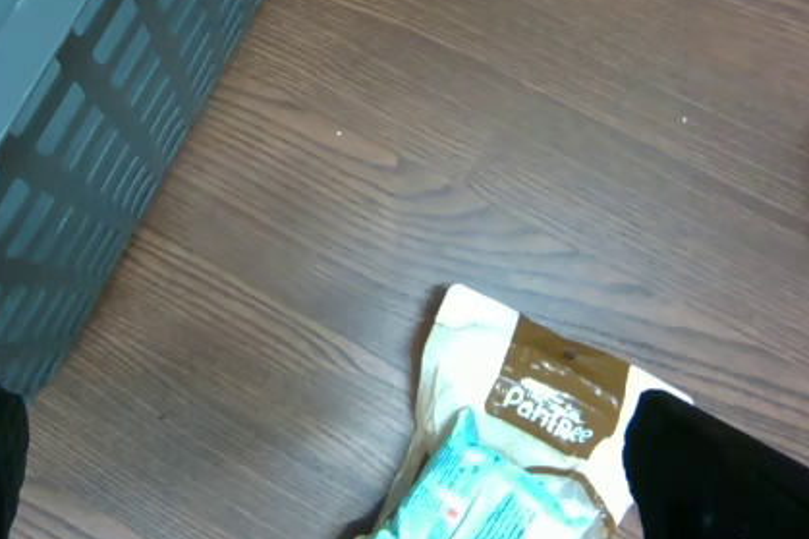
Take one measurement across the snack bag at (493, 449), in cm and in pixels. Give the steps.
Physical span ≈ 12.7 cm
Opposite edges: (418, 414), (626, 511)
Apparent span = √((626 - 418)² + (511 - 414)²) = 230 px
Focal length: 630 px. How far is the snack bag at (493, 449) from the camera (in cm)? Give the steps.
Distance from the camera = focal length · physical span / apparent span = 630 · 12.7 / 230 = 34.8 cm
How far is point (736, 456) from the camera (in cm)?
7.2
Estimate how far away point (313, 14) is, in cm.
44.5
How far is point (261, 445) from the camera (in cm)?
38.5
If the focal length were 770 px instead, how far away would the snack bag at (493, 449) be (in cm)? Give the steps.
Distance from the camera = focal length · physical span / apparent span = 770 · 12.7 / 230 = 42.5 cm
